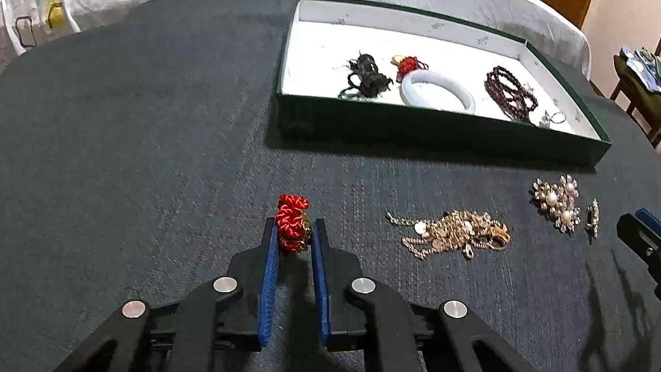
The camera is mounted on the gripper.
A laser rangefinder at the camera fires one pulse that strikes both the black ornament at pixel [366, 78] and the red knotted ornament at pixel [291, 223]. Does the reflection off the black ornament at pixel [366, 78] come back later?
Yes
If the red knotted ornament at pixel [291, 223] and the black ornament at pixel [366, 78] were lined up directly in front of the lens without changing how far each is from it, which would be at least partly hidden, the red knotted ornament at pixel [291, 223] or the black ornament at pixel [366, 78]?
The black ornament
